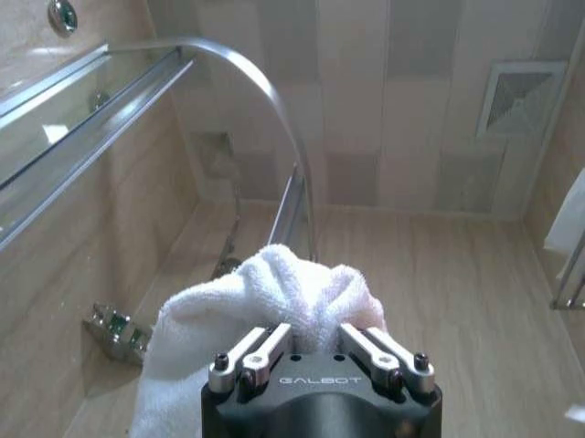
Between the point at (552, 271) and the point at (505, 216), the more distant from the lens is the point at (505, 216).
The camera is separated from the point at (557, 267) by 135 cm.
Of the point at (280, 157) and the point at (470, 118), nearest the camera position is the point at (470, 118).
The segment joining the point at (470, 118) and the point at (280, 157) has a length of 103 cm.
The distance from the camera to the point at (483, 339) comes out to 130 cm.
